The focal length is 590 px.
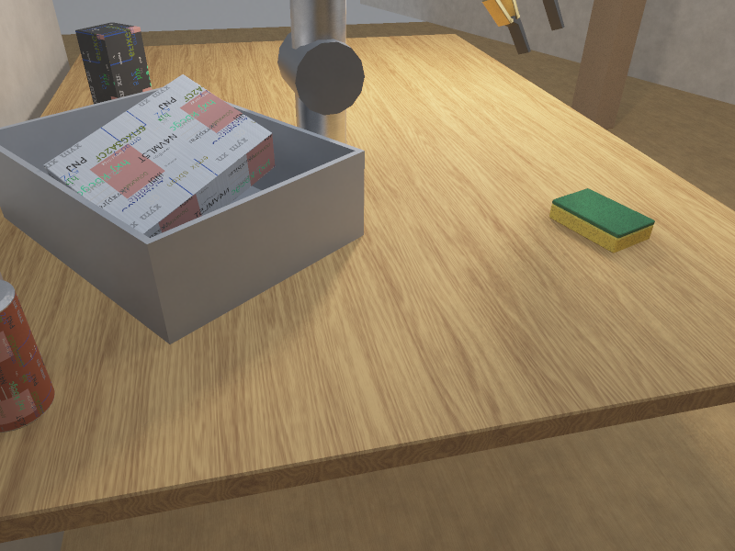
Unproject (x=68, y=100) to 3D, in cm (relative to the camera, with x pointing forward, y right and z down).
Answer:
(123.4, -62.4, -36.5)

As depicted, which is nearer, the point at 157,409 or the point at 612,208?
the point at 157,409

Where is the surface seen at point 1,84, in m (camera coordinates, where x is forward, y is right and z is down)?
(1.099, -0.681, -0.355)

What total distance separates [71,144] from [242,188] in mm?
299

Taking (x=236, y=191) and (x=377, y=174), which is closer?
(x=236, y=191)

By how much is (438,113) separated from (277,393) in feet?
2.68

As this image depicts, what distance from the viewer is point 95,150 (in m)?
0.68

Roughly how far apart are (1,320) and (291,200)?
30.8cm

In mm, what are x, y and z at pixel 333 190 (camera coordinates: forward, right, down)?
(710, -40, -102)

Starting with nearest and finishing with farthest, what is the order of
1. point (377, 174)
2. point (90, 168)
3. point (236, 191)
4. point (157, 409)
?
point (157, 409) < point (90, 168) < point (236, 191) < point (377, 174)

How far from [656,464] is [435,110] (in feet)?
2.96

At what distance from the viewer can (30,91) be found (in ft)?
4.14

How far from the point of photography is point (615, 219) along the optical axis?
0.78 m

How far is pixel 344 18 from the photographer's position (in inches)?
30.97

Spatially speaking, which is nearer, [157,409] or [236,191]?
[157,409]

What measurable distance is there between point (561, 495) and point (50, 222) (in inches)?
42.16

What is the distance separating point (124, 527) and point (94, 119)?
0.78m

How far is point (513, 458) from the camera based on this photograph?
1.30 m

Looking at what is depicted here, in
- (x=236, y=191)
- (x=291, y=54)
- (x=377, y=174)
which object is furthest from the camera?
(x=377, y=174)

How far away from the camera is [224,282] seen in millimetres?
630

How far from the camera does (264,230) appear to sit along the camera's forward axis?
64.6 centimetres

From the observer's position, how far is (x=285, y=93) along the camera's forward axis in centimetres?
129.5

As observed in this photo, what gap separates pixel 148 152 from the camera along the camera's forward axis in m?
0.69
